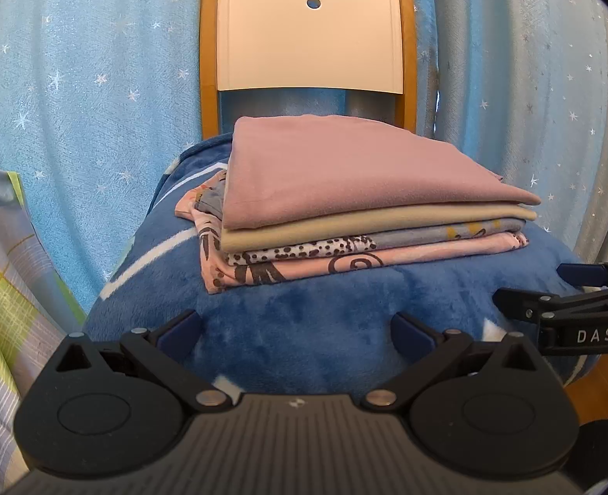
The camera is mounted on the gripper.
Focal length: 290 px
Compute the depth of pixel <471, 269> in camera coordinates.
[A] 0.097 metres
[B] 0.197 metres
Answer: B
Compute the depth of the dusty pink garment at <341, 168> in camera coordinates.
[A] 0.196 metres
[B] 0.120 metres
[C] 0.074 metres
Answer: A
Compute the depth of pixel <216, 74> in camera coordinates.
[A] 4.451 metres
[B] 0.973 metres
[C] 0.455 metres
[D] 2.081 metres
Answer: C
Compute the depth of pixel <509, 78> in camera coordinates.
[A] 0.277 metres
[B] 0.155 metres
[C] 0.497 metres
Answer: C
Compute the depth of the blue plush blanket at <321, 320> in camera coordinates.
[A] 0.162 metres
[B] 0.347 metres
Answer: A
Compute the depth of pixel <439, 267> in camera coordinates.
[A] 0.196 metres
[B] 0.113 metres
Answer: A
